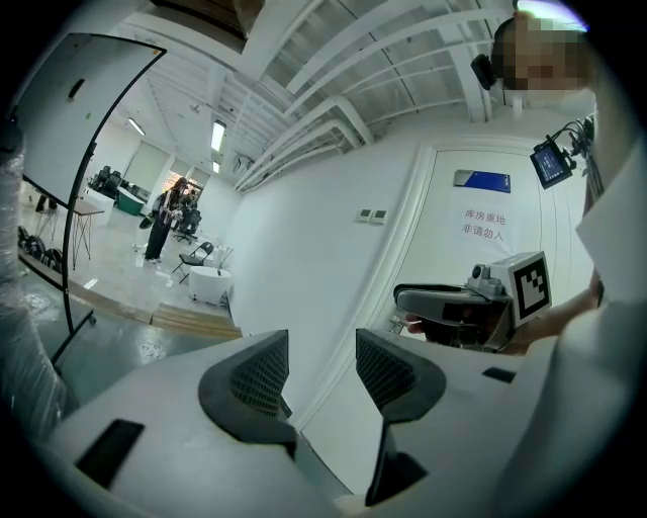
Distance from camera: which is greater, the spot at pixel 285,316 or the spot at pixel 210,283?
Between the spot at pixel 285,316 and the spot at pixel 210,283, the more distant from the lens is the spot at pixel 210,283.
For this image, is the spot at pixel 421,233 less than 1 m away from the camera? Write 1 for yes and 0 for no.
1
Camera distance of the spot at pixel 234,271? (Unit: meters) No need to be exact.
Looking through the camera, the spot at pixel 234,271 is about 2.6 m away.
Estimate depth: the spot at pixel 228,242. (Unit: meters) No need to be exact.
In camera coordinates, the spot at pixel 228,242 has a depth of 4.1 m.
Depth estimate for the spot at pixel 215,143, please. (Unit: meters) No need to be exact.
The distance between the camera and the spot at pixel 215,143 comes out to 2.1 m.
